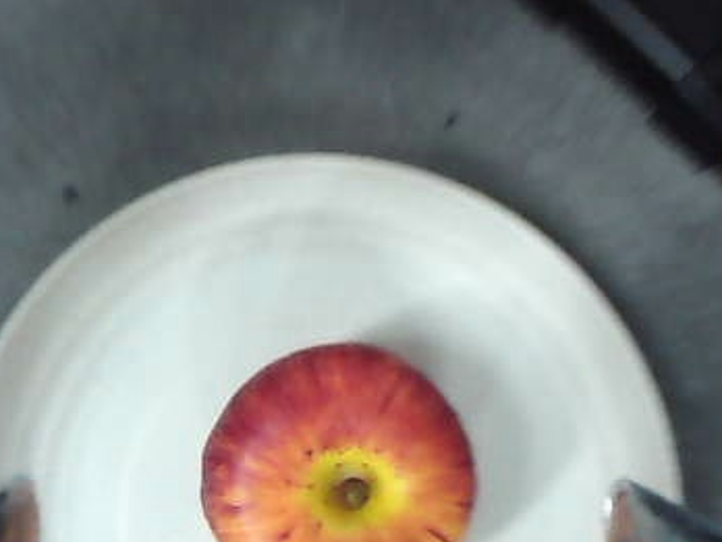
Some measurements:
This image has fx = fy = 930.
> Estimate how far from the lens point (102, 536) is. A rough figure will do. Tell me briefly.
Roughly 0.27 meters from the viewpoint.
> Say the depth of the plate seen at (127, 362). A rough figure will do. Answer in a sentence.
It's 0.27 meters away.
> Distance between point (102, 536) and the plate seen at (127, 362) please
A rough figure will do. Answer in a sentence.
The distance is about 0.05 meters.
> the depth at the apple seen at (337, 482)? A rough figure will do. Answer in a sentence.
The apple seen at (337, 482) sits about 0.21 meters away.
